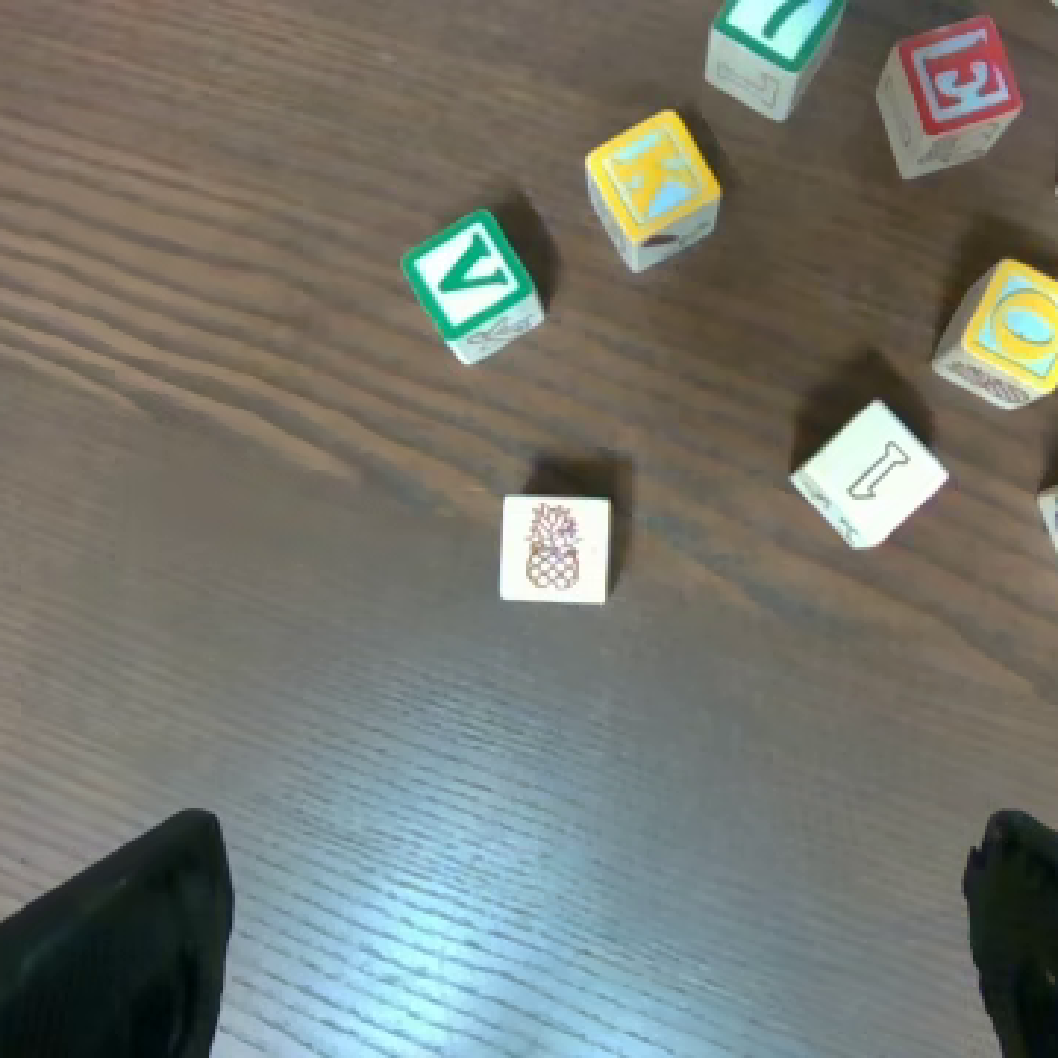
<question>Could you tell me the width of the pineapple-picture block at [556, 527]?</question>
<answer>About 1.2in</answer>
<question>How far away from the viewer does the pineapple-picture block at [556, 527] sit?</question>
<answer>About 10.6in</answer>
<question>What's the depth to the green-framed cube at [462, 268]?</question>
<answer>About 10.8in</answer>
